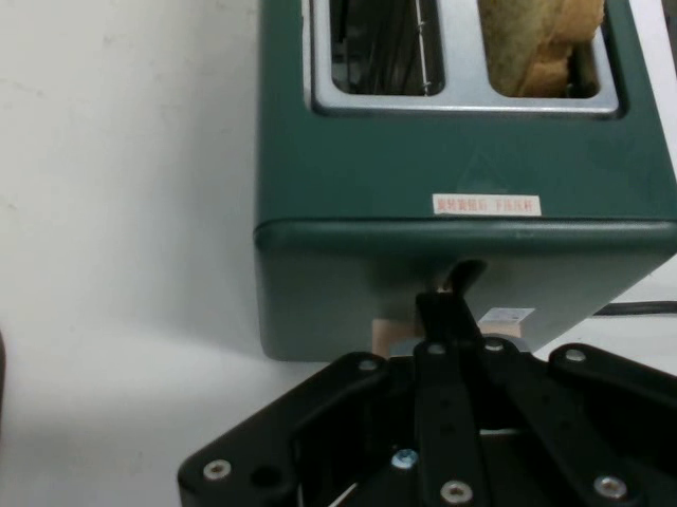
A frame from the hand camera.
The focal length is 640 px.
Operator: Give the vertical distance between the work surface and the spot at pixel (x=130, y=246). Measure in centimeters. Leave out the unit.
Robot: 0.0
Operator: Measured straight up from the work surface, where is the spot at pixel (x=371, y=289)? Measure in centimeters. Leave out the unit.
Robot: 12.0
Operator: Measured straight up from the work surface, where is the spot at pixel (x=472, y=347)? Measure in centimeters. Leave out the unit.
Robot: 16.3
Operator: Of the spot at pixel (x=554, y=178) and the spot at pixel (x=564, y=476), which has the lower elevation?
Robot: spot at pixel (x=554, y=178)
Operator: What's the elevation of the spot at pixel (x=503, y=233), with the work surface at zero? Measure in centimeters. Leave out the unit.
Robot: 15.6
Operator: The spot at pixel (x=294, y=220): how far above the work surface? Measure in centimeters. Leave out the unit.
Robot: 15.6
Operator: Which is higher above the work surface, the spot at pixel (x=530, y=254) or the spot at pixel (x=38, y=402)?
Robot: spot at pixel (x=530, y=254)
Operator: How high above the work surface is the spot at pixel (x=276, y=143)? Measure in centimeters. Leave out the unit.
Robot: 15.6
